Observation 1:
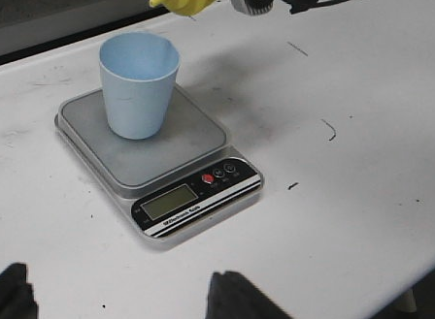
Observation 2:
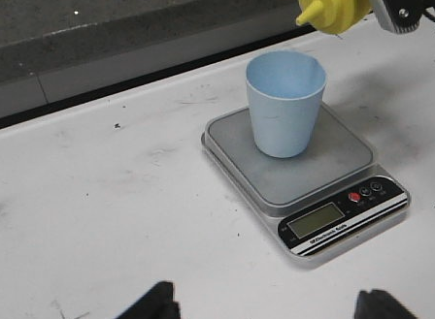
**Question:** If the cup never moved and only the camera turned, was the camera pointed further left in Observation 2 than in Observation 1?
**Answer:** yes

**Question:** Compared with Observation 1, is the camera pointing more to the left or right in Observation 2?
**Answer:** left

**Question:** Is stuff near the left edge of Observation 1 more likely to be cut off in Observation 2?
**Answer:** no

